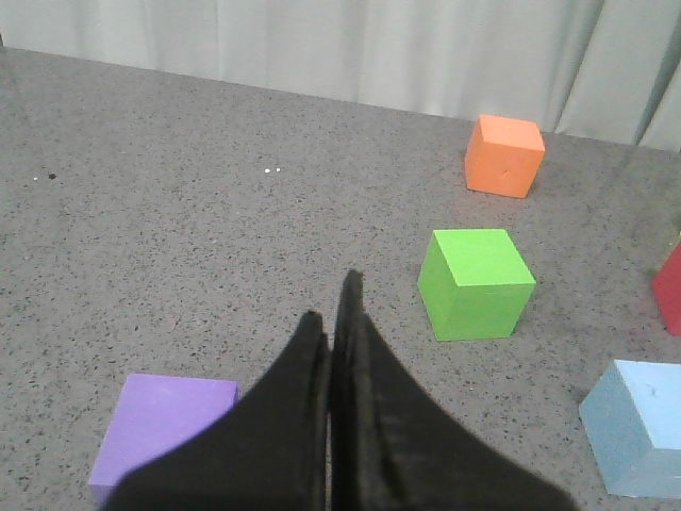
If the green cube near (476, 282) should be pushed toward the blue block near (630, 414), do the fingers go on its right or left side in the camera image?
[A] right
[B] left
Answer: B
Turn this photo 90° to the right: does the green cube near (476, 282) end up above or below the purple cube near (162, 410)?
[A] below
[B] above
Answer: A
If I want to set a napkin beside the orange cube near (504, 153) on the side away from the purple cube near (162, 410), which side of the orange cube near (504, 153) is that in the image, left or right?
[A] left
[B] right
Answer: B
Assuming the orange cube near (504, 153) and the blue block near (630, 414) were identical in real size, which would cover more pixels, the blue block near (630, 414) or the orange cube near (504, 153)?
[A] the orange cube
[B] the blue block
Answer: B
